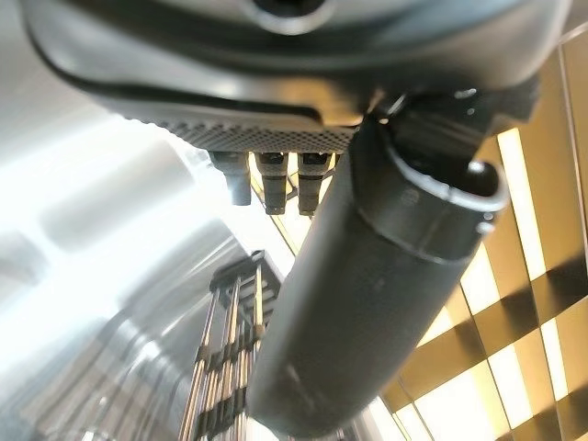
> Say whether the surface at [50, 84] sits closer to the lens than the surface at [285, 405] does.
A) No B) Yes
A
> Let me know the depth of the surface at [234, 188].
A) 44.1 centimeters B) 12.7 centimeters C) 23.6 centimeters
B
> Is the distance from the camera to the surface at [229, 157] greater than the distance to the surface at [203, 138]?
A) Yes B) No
A
